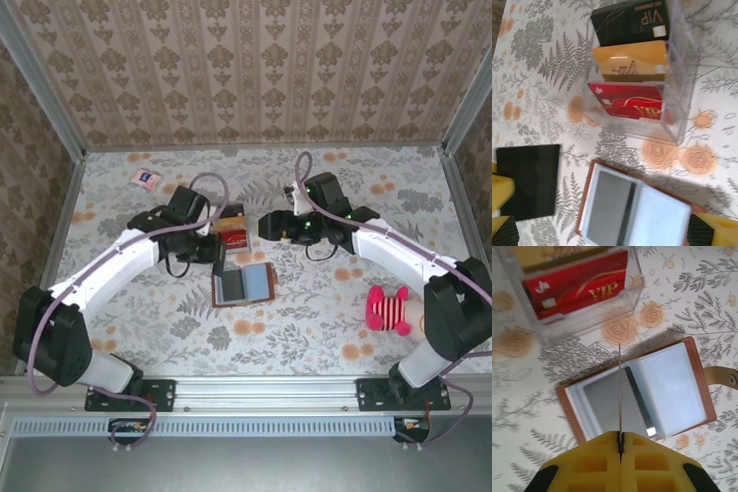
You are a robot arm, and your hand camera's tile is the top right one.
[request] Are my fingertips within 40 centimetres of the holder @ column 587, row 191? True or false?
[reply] True.
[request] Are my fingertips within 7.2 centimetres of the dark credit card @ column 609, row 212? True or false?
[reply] False.
